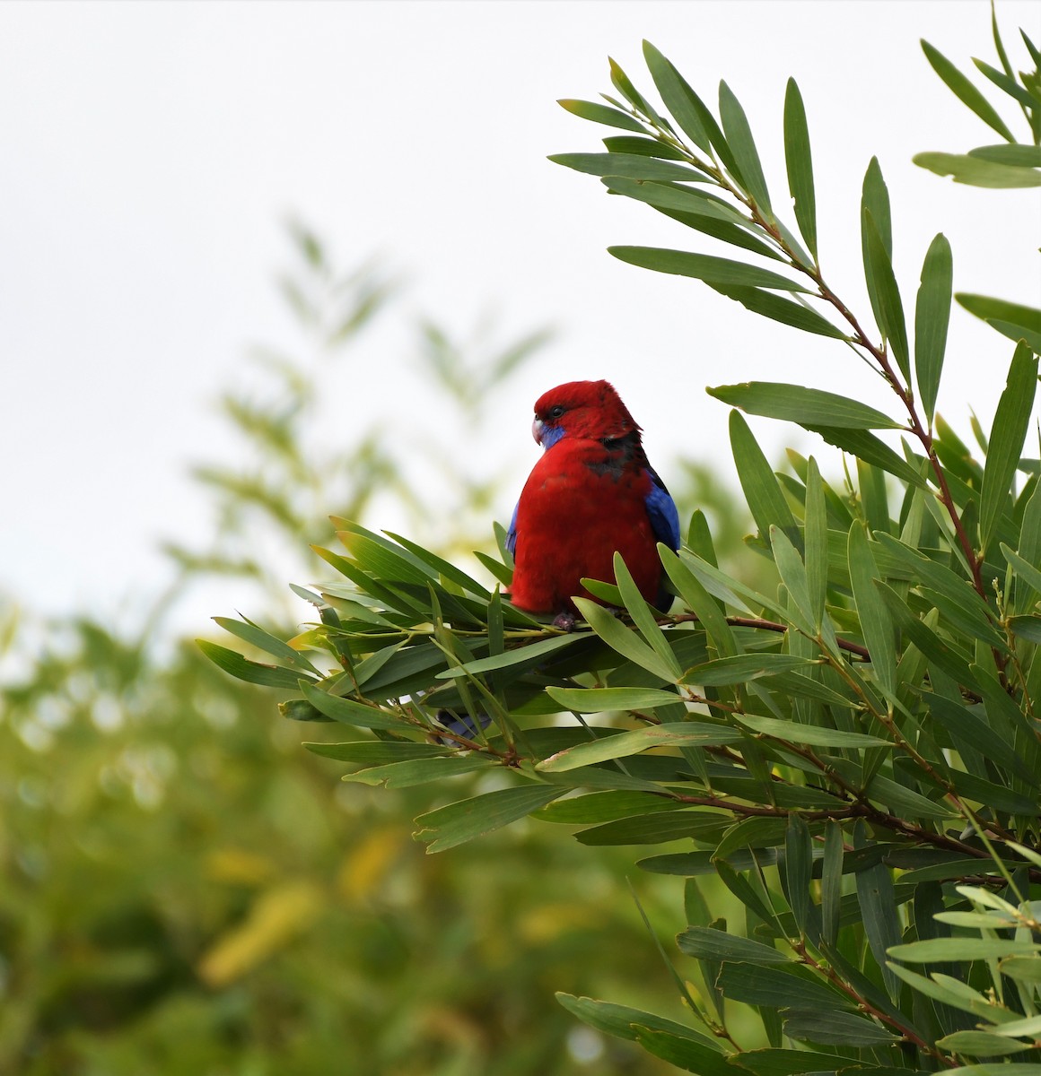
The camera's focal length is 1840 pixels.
Find the true width of the bird perched on branch. Report lengths in cm. Roughly is fine. Digits only. Answer: 11
